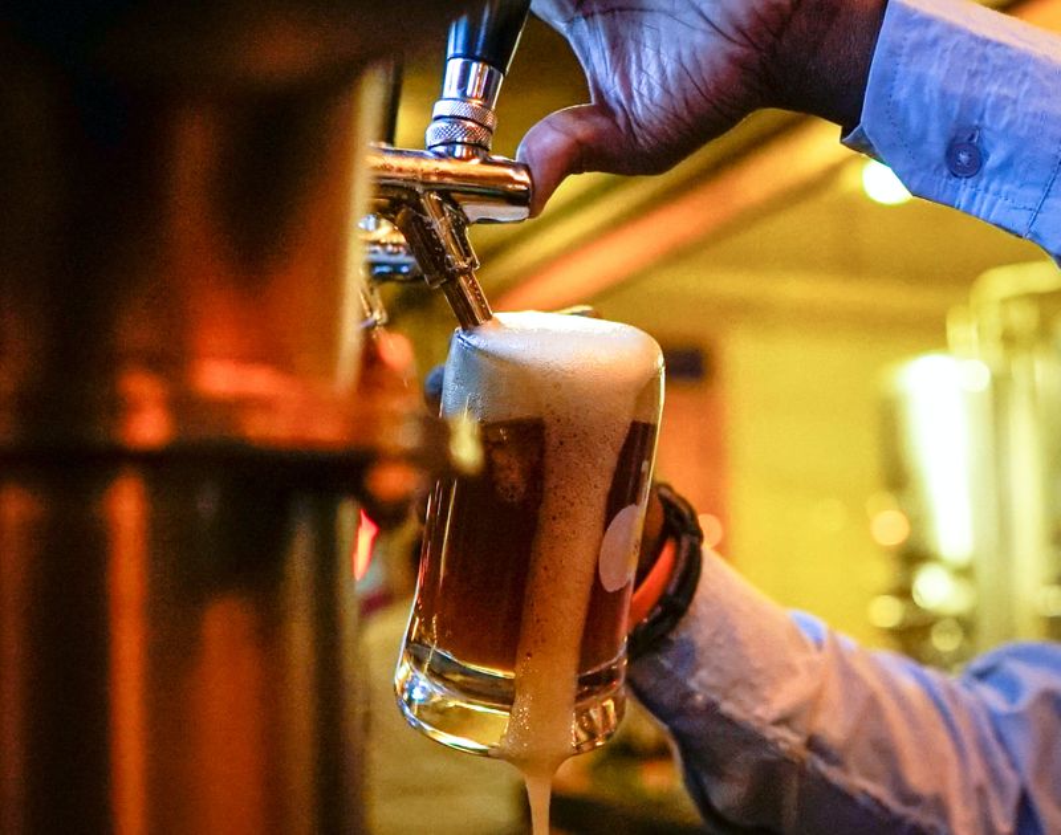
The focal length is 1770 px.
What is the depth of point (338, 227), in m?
0.44
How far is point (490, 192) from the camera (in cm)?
55.0
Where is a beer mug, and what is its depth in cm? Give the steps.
Location: (535, 540)
Edge pixels: (495, 754), (574, 317)
Span in pixels = sqrt((574 - 495)^2 + (754 - 317)^2) = 444 px
Physical span: about 15.0 cm
Distance from the camera = focal length * physical span / span in pixels = 1770 * 15.0 / 444 = 59.8 cm
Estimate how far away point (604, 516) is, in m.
0.60
